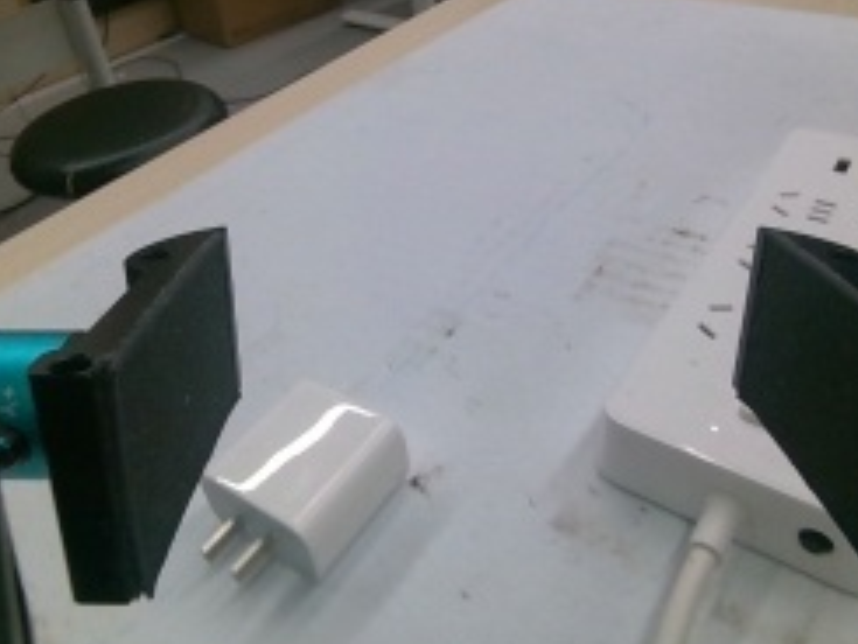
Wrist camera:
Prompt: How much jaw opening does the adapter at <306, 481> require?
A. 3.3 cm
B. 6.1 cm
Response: B

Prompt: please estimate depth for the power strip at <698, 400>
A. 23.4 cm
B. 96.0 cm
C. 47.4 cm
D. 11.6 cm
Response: A

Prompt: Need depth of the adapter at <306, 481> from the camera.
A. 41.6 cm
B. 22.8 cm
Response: B

